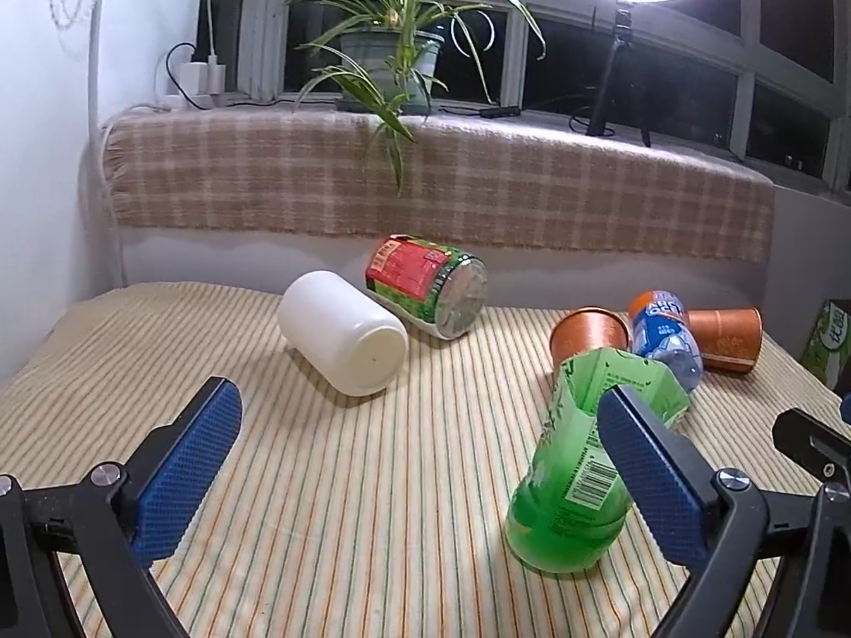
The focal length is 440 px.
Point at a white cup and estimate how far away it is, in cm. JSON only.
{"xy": [357, 342], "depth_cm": 29.5}
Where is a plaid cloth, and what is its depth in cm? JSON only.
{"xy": [274, 170], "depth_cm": 45.6}
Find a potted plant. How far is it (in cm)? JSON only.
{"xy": [384, 46], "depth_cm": 51.8}
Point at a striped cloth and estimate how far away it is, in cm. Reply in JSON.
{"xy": [349, 520], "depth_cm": 21.7}
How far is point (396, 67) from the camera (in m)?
0.405
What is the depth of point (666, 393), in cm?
17.0
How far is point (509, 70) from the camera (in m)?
1.122
